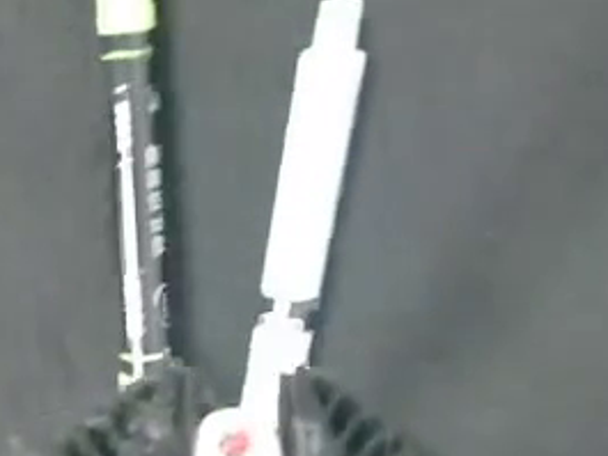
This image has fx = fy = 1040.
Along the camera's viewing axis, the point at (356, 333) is 236 mm out.
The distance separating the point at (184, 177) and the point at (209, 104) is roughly 17 mm.
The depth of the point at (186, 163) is 226 mm.
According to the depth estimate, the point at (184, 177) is 227 mm from the camera.
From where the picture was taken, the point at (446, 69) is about 222 mm away.
